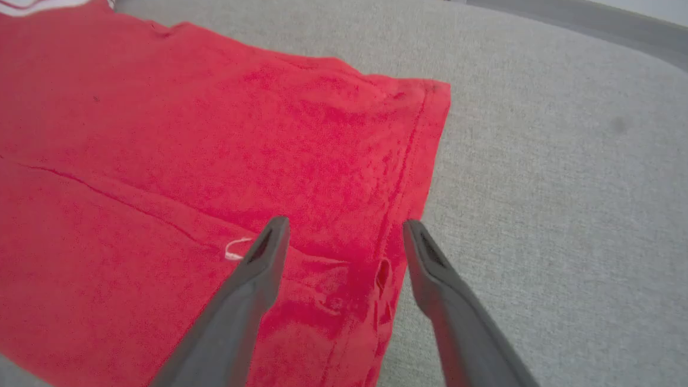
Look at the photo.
- camera depth of pixel (x=87, y=73): 20.1 cm
- pixel (x=18, y=161) z distance from camera: 17.0 cm
- pixel (x=595, y=245) depth beyond pixel (x=378, y=301): 2.6 cm
- deeper object, pixel (x=556, y=140) vs pixel (x=516, y=218): pixel (x=556, y=140)
- estimated 3D distance, pixel (x=18, y=161) to pixel (x=595, y=245): 34.9 cm
- pixel (x=87, y=73) distance from pixel (x=556, y=140): 32.8 cm
